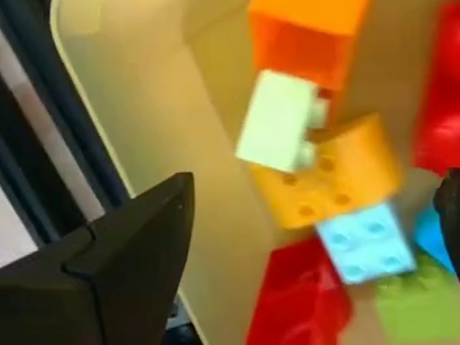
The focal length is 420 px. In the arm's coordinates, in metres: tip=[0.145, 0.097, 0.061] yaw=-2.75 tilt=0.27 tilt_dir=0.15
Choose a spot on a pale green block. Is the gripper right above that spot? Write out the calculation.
Pale green block: at (288, 109)
Going straight down, the gripper lands at: (343, 117)
Error right in the picture ~ -0.016 m
Error up in the picture ~ 0.010 m
Picture right, in the arm's axes = (cos(yaw), sin(yaw)) = (cos(-2.75), sin(-2.75)) = (-0.924, -0.382)
Picture up, in the arm's axes = (-sin(yaw), cos(yaw)) = (0.382, -0.924)
Move = error right * picture right + error up * picture up = -0.016 * (-0.924, -0.382) + 0.010 * (0.382, -0.924) = (0.019, -0.003) m
New position = tip + move = (0.145, 0.097) + (0.019, -0.003) = (0.164, 0.094) m
Length of the move = sqrt(0.019**2 + (-0.003)**2) = 0.019 m
Lined up (within 0.02 m)? 0.019 < 0.02, so yes
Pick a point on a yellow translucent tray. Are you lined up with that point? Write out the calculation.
Yellow translucent tray: at (148, 13)
Going straight down, the gripper lands at: (343, 117)
Error right in the picture ~ -0.094 m
Error up in the picture ~ 0.039 m
Picture right, in the arm's axes = (cos(yaw), sin(yaw)) = (cos(-2.75), sin(-2.75)) = (-0.924, -0.382)
Picture up, in the arm's axes = (-sin(yaw), cos(yaw)) = (0.382, -0.924)
Move = error right * picture right + error up * picture up = -0.094 * (-0.924, -0.382) + 0.039 * (0.382, -0.924) = (0.102, 0.000) m
New position = tip + move = (0.145, 0.097) + (0.102, 0.000) = (0.247, 0.097) m
Length of the move = sqrt(0.102**2 + 0.000**2) = 0.102 m
Lined up (within 0.02 m)? 0.102 >= 0.02, so no
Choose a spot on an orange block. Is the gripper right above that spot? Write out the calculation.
Orange block: at (307, 7)
Going straight down, the gripper lands at: (343, 117)
Error right in the picture ~ -0.009 m
Error up in the picture ~ 0.045 m
Picture right, in the arm's axes = (cos(yaw), sin(yaw)) = (cos(-2.75), sin(-2.75)) = (-0.924, -0.382)
Picture up, in the arm's axes = (-sin(yaw), cos(yaw)) = (0.382, -0.924)
Move = error right * picture right + error up * picture up = -0.009 * (-0.924, -0.382) + 0.045 * (0.382, -0.924) = (0.026, -0.038) m
New position = tip + move = (0.145, 0.097) + (0.026, -0.038) = (0.171, 0.059) m
Length of the move = sqrt(0.026**2 + (-0.038)**2) = 0.046 m
Lined up (within 0.02 m)? 0.046 >= 0.02, so no
